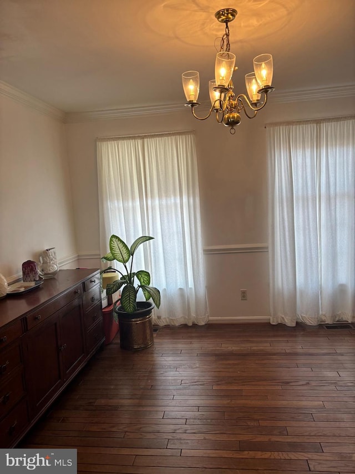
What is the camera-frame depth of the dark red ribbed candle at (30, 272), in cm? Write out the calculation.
Edges: (29, 260), (29, 282)
Real size parallel to the image plane ≈ 19.3 cm
Apparent size = 282 - 260 = 22 px
Focal length ≈ 350 px
Depth = focal length · real size / apparent size = 350 · 19.3 / 22 = 307.0 cm
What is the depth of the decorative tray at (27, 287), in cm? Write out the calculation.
Edges: (7, 289), (43, 282)
Real size parallel to the image plane ≈ 30.0 cm
Apparent size = √((43 - 7)² + (289 - 282)²) = 37 px
Depth = focal length · real size / apparent size = 350 · 30.0 / 37 = 283.8 cm
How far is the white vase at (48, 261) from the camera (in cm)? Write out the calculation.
Edges: (48, 248), (48, 278)
Real size parallel to the image plane ≈ 28.4 cm
Apparent size = 278 - 248 = 30 px
Depth = focal length · real size / apparent size = 350 · 28.4 / 30 = 331.3 cm
